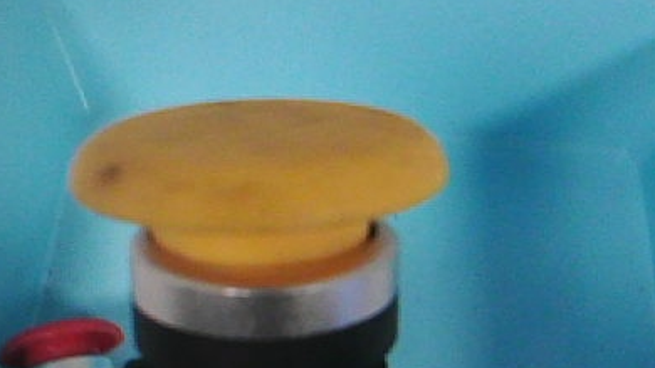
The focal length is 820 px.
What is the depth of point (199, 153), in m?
0.092
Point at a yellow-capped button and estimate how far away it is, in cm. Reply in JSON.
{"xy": [244, 182], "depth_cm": 8.5}
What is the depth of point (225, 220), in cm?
8.4
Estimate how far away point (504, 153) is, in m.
0.324
